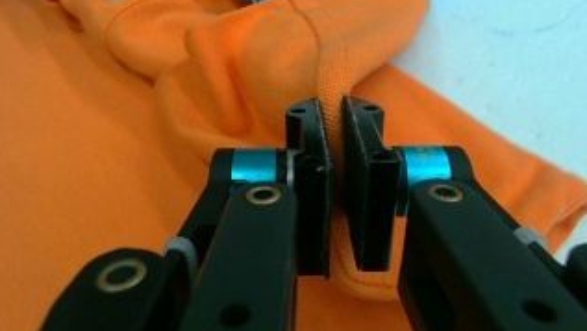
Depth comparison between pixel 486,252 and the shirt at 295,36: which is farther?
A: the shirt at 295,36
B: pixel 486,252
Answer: A
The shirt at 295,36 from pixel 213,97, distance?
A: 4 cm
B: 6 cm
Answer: A
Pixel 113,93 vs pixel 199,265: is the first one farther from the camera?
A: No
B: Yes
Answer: B
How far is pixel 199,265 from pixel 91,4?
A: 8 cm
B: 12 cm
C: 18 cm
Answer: C
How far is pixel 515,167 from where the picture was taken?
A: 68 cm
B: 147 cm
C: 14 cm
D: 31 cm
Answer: C
